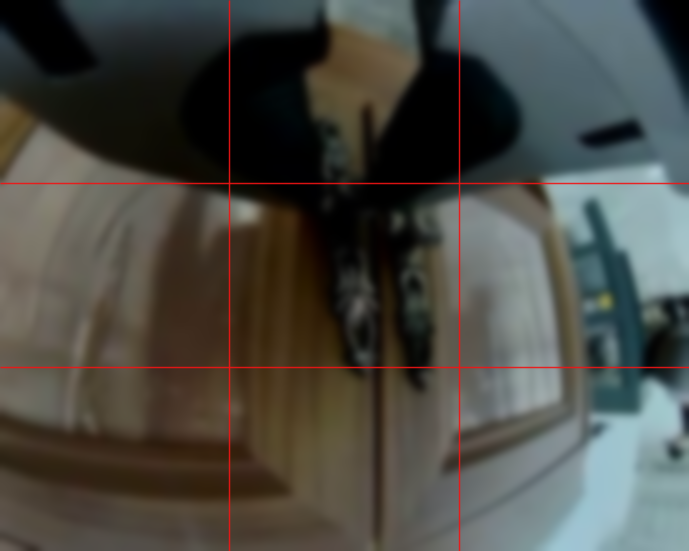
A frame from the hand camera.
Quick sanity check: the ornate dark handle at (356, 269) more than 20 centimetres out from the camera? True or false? False
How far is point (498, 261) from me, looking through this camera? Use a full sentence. The camera is separated from point (498, 261) by 17.1 centimetres.
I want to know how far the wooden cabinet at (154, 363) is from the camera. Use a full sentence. The wooden cabinet at (154, 363) appears at a camera distance of 7.4 centimetres.
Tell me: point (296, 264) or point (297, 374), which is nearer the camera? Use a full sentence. Measured from the camera, the closer of point (296, 264) and point (297, 374) is point (297, 374).
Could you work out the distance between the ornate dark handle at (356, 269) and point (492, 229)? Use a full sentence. The ornate dark handle at (356, 269) and point (492, 229) sit about 14.4 centimetres from each other.
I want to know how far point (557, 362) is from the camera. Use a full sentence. From the look of it, point (557, 362) is 17.3 centimetres from the camera.
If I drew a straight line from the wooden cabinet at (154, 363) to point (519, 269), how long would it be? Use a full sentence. A straight line from the wooden cabinet at (154, 363) to point (519, 269) would be 25.3 centimetres long.
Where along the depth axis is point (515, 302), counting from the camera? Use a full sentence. The range from the camera to point (515, 302) is 16.5 centimetres.
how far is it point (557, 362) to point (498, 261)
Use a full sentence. Between point (557, 362) and point (498, 261), the distance is 12.2 centimetres.
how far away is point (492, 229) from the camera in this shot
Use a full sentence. Point (492, 229) is at a depth of 18.2 centimetres.
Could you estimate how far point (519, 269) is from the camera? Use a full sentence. From the lens, point (519, 269) is about 18.4 centimetres away.
